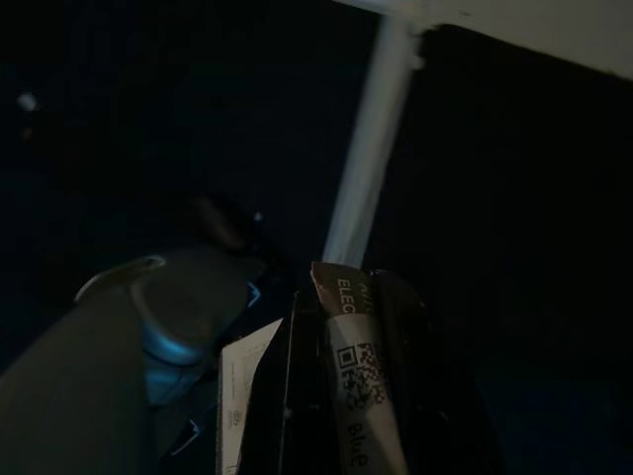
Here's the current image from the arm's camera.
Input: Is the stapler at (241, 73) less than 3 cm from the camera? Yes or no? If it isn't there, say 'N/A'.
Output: N/A
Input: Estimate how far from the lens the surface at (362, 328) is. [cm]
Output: 8.4 cm
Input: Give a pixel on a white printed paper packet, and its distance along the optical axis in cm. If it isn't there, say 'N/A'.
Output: (350, 366), 7.7 cm
